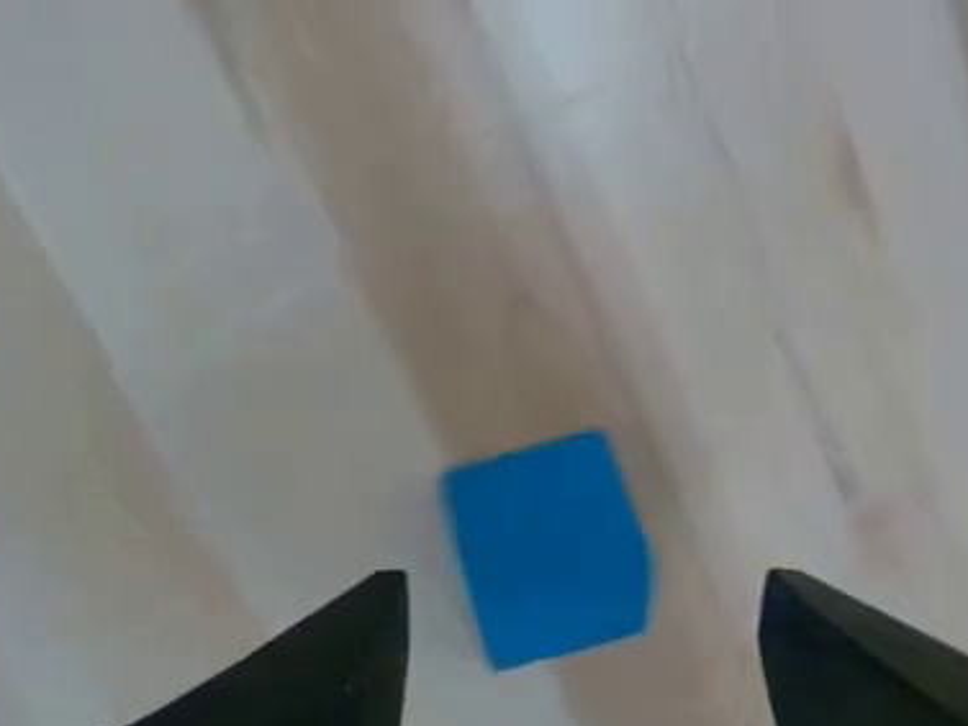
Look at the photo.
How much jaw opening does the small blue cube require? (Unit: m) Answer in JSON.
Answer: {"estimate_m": 0.033}
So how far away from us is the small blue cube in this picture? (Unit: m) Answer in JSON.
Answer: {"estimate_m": 0.145}
